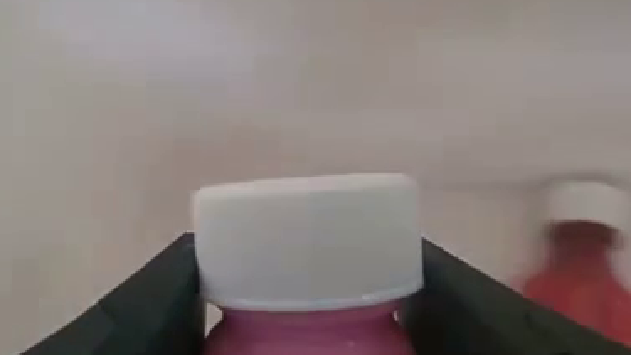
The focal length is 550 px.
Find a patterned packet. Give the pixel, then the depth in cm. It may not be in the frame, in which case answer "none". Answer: none
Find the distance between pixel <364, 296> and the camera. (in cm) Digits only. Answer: 7.9
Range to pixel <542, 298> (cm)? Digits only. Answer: 22.2
